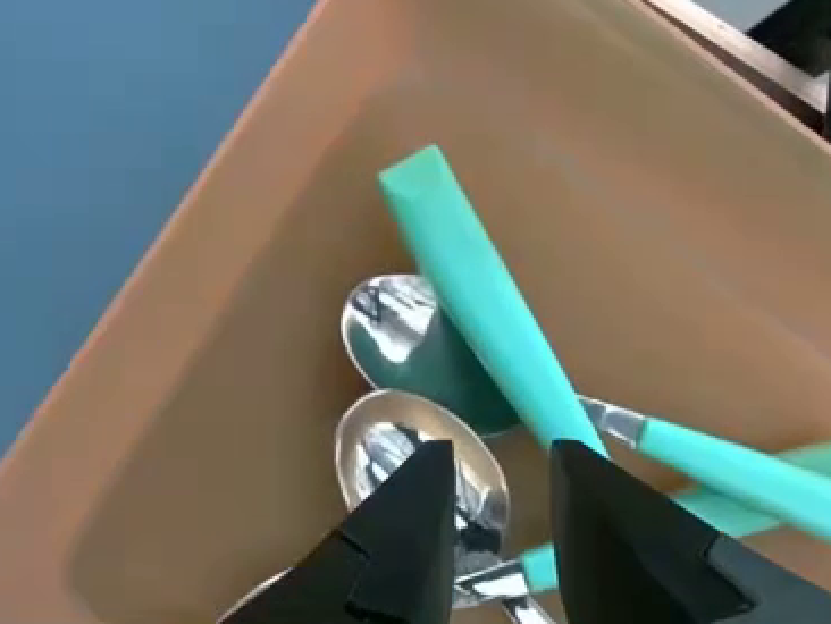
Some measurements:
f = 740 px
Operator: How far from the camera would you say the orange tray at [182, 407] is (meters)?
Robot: 0.186 m.
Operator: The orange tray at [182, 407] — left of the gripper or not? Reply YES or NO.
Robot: YES.
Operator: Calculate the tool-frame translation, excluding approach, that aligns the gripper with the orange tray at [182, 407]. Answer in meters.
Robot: Left 0.077 m; down 0.021 m.
